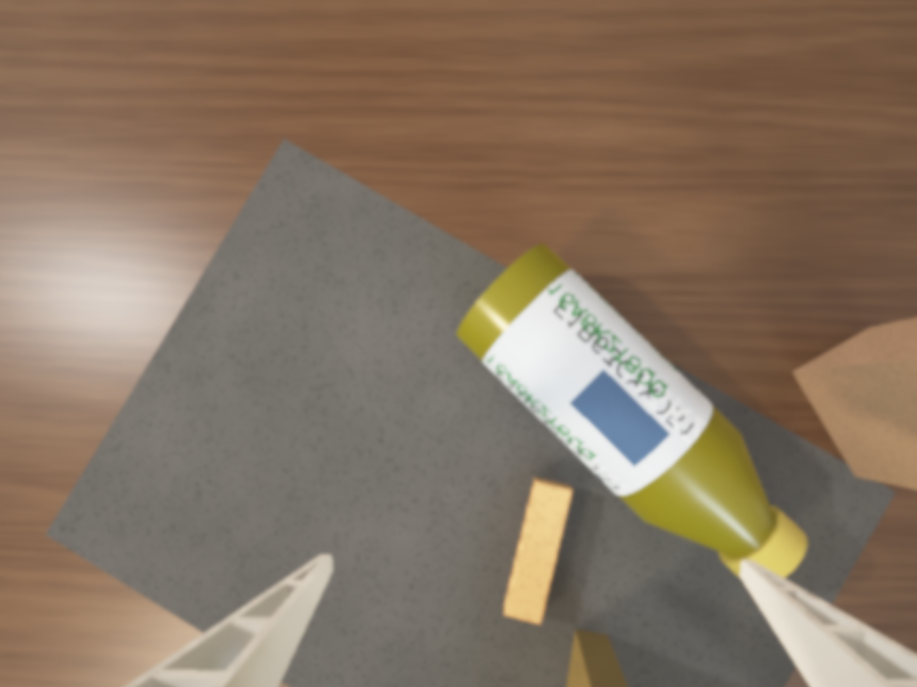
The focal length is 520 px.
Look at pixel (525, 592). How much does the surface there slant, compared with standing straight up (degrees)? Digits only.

90

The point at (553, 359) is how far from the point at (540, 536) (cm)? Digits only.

8

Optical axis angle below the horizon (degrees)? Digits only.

81

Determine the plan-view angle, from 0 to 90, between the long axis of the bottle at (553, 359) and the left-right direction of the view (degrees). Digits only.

45

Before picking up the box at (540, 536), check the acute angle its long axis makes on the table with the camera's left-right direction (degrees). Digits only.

76

